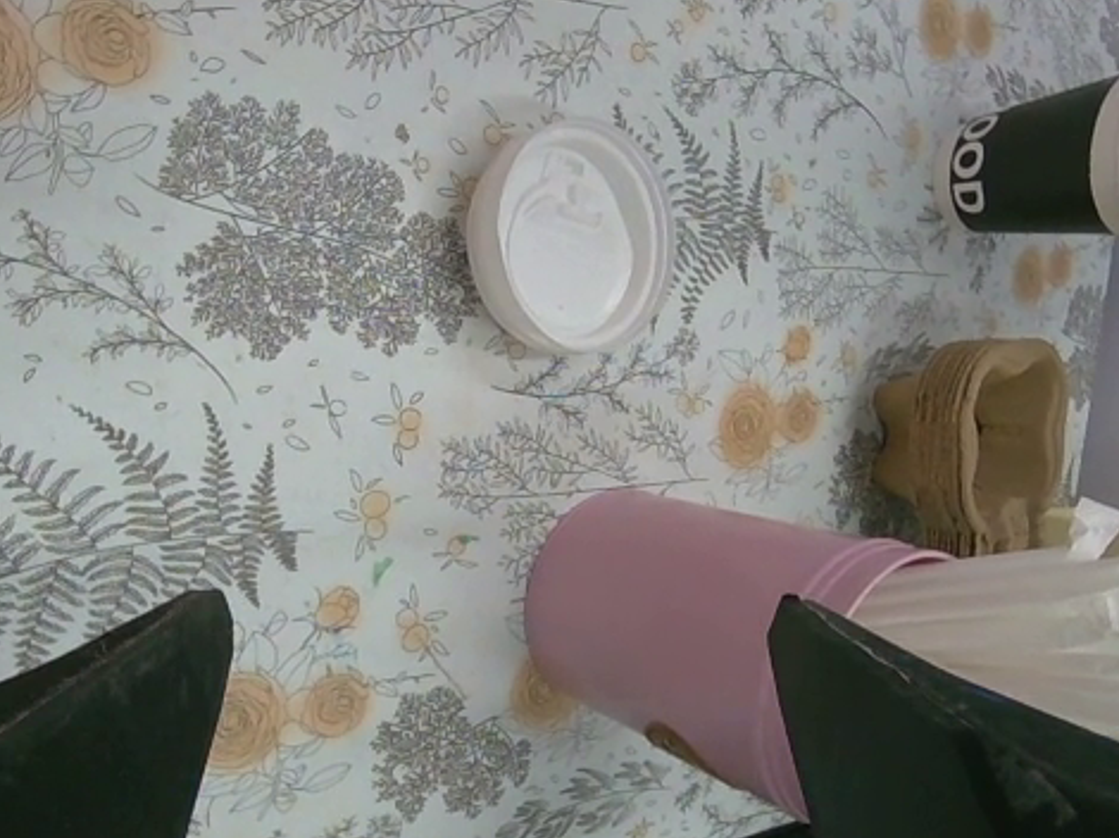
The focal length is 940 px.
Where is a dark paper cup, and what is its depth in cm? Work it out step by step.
Pixel: (1013, 174)
Edge pixels: (1028, 103), (1028, 232)
Size in pixels = 232 - 103 = 129 px
True size ≈ 6.7 cm
Distance = focal length · true size / size in pixels = 940 · 6.7 / 129 = 48.8 cm
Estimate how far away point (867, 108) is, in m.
0.50
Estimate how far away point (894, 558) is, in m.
0.32
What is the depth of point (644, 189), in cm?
39.3
